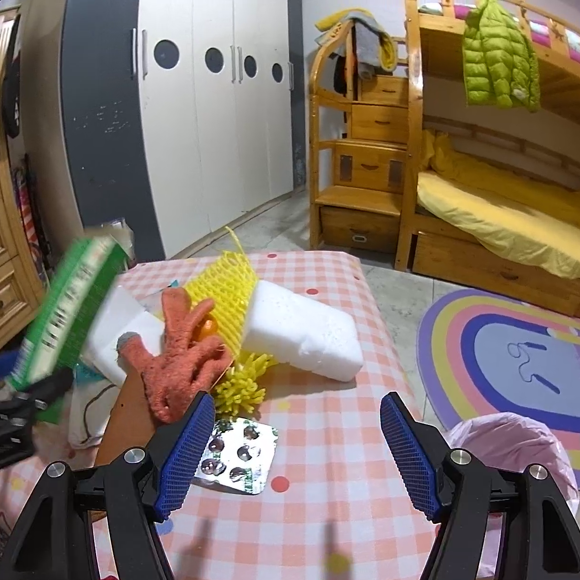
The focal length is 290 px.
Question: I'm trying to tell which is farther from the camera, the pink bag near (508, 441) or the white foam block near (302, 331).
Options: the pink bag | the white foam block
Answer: the pink bag

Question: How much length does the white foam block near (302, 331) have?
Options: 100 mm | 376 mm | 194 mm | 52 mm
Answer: 100 mm

